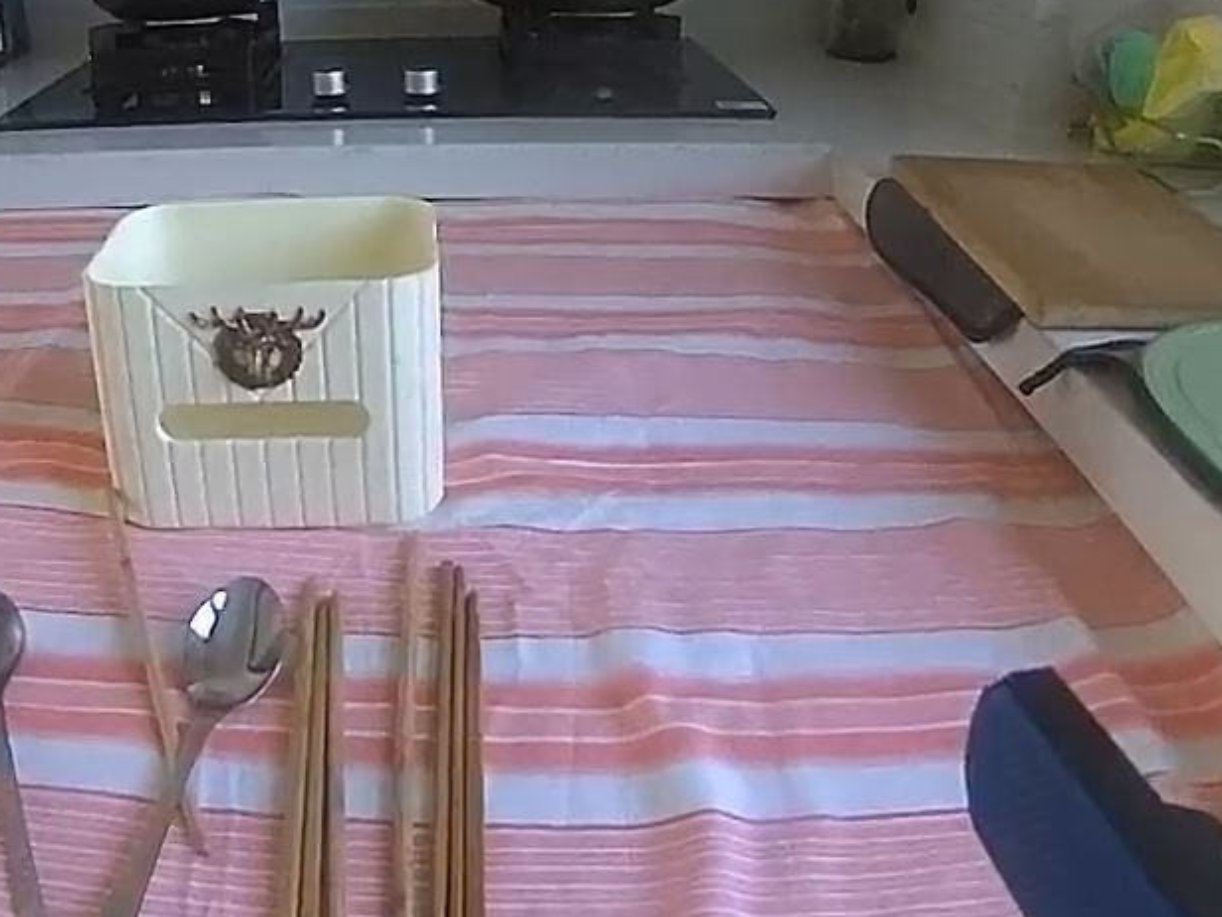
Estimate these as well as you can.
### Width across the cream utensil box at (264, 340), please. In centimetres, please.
15.6 cm.

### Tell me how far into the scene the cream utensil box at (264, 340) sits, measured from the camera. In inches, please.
20.9 in.

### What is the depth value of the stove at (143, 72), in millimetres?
1244 mm.

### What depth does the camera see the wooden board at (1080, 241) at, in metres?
0.716 m.

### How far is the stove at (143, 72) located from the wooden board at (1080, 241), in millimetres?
928 mm.

